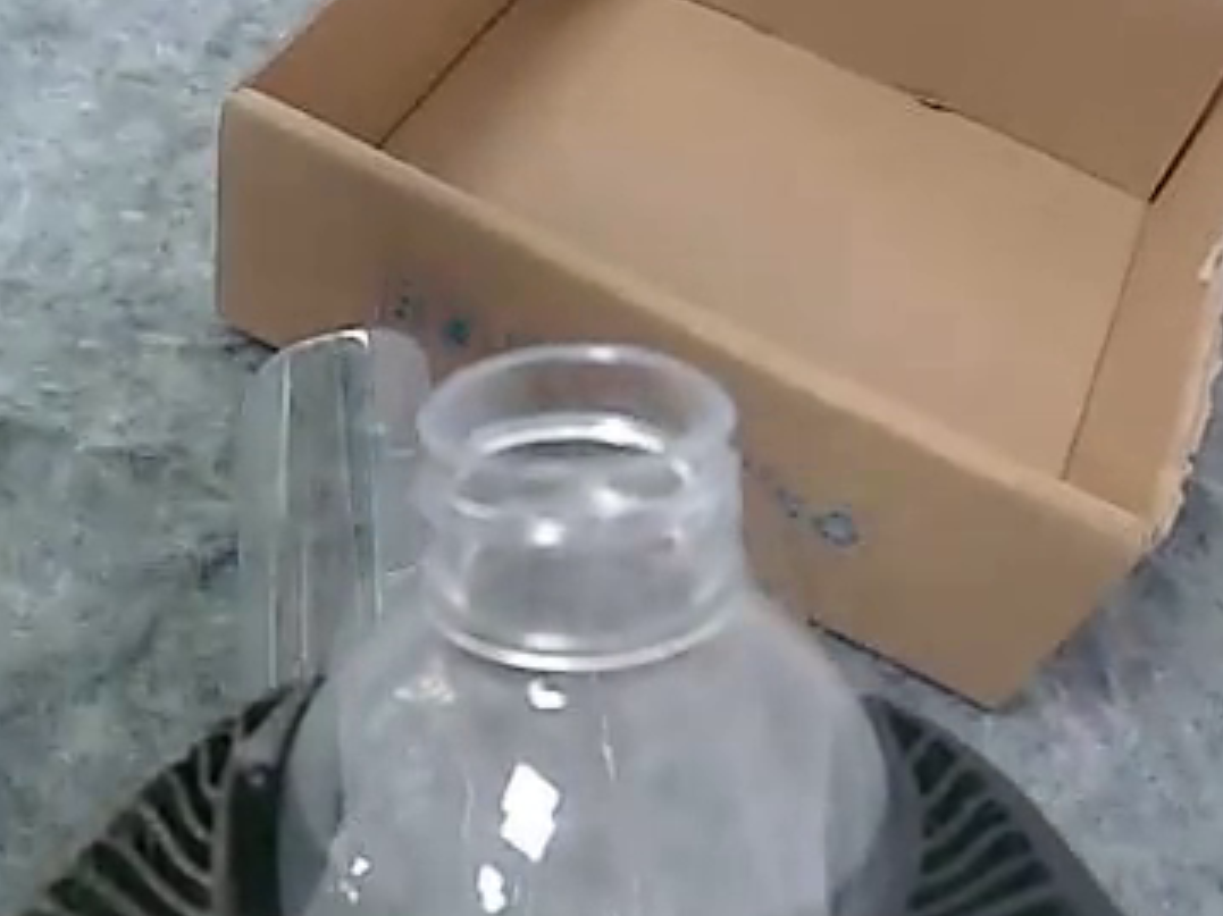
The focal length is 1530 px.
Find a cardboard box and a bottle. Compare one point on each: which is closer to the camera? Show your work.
Cardboard box: at (723, 90), depth ≈ 32.6 cm
Bottle: at (587, 798), depth ≈ 10.3 cm
Comparison: 10.3 < 32.6
Answer: bottle
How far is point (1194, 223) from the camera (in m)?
0.28
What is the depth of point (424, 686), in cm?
10.9
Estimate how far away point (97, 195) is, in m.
0.28
